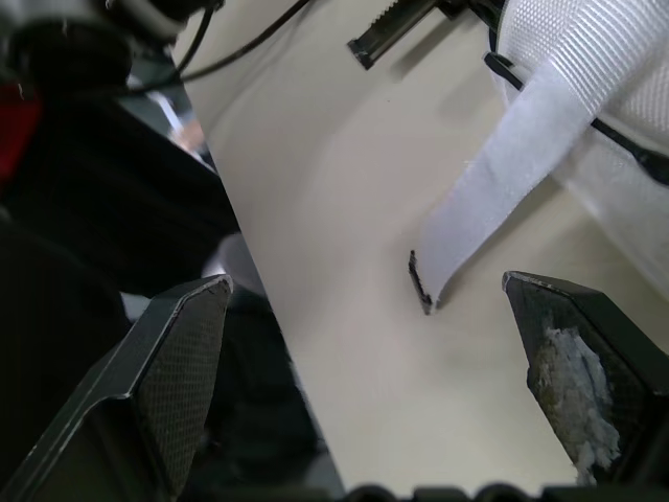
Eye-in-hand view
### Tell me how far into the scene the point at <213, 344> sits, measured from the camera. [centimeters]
9.0 centimeters

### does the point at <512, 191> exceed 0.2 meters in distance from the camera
nope

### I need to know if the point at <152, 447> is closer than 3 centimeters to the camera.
nope

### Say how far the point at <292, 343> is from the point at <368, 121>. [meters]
0.119 meters

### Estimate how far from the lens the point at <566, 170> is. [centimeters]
14.6 centimeters

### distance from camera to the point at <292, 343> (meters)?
0.200 meters

